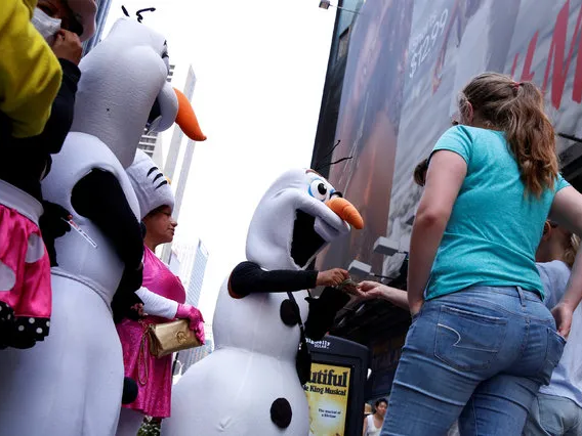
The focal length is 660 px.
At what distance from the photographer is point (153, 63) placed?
198cm

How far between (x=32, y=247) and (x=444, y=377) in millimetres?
925

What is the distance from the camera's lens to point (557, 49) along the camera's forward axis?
619cm

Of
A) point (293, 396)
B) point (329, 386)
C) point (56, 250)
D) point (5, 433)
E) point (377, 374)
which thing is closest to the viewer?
point (5, 433)

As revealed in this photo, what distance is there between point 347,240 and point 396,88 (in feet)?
14.1

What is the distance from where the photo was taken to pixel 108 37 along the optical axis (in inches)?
80.1

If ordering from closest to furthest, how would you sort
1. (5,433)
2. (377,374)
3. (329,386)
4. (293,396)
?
(5,433) → (293,396) → (329,386) → (377,374)

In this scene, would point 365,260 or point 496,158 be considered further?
point 365,260

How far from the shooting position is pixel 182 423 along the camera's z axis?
2503 mm

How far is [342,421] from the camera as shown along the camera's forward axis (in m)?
6.00

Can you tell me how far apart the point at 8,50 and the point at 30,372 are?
685 millimetres

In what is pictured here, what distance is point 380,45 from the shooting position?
1668cm

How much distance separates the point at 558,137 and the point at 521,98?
448cm

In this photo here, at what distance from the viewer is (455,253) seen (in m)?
1.63

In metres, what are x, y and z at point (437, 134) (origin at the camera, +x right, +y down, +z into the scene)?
(2.14, -1.22, 9.63)

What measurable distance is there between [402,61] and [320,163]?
10737 mm

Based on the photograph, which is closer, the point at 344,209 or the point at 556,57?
the point at 344,209

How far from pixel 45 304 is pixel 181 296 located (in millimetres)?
1784

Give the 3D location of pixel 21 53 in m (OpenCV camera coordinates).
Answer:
(-0.47, -0.28, 1.15)

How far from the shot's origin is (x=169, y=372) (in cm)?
276

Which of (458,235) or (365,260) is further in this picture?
(365,260)

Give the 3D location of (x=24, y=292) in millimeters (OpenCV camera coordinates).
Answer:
(-517, 144, 1290)

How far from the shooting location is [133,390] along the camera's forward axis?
6.05 ft
